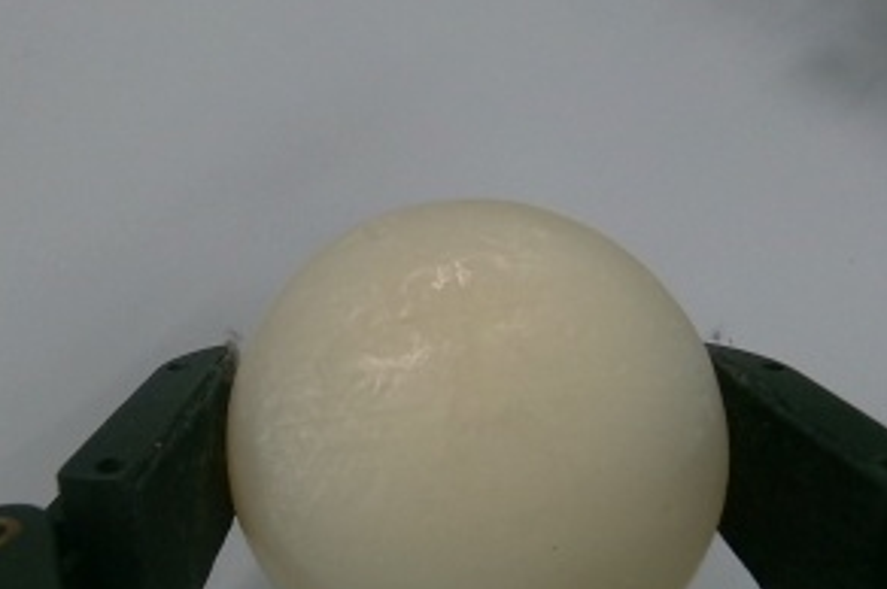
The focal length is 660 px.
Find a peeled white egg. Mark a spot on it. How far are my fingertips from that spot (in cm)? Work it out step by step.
Where the fingertips would meet: at (451, 393), depth ≈ 11.4 cm
Peeled white egg: at (478, 420), depth ≈ 7.5 cm
Ahead = object depth - fingertip depth = 7.5 - 11.4 = -3.9 cm
Right of the fingertips ≈ 0.0 cm
Down from the fingertips ≈ 0.1 cm
Straight-line distance = sqrt(ahead^2 + right^2 + down^2) = sqrt((-3.9)^2 + 0.0^2 + 0.1^2) = 3.9 cm
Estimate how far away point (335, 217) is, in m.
0.184
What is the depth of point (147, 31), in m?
0.216
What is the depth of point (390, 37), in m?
0.214
